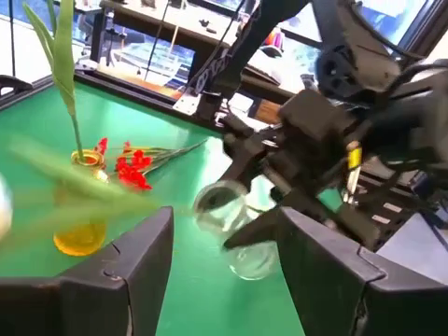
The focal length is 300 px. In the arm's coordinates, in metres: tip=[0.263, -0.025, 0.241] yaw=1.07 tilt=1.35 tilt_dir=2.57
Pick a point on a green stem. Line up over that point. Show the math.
Green stem: pixel (73, 116)
Where the gripper would land: below the image
Offset right in the image: about -0.117 m
Offset up in the image: about 0.210 m
Image right, in the arm's axes = (cos(yaw), sin(yaw)) = (cos(1.07), sin(1.07)) = (0.480, 0.877)
Image up, in the arm's axes = (-sin(yaw), cos(yaw)) = (-0.877, 0.480)
Move = offset right * image right + offset up * image up = -0.117 * (0.480, 0.877) + 0.210 * (-0.877, 0.480) = (-0.240, -0.002) m
Goal = tip + move = (0.263, -0.025) + (-0.240, -0.002) = (0.023, -0.027) m
Distance to move = sqrt((-0.240)^2 + (-0.002)^2) = 0.240 m
Lined up to begin with (within 0.02 m)? 0.240 >= 0.02, so no
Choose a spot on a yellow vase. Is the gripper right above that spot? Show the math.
Yellow vase: pixel (78, 242)
Where the gripper would land: below the image
Offset right in the image: about -0.088 m
Offset up in the image: about 0.182 m
Image right, in the arm's axes = (cos(yaw), sin(yaw)) = (cos(1.07), sin(1.07)) = (0.480, 0.877)
Image up, in the arm's axes = (-sin(yaw), cos(yaw)) = (-0.877, 0.480)
Move = offset right * image right + offset up * image up = -0.088 * (0.480, 0.877) + 0.182 * (-0.877, 0.480) = (-0.202, 0.010) m
Goal = tip + move = (0.263, -0.025) + (-0.202, 0.010) = (0.061, -0.015) m
Distance to move = sqrt((-0.202)^2 + 0.010^2) = 0.202 m
Lined up (within 0.02 m)? 0.202 >= 0.02, so no
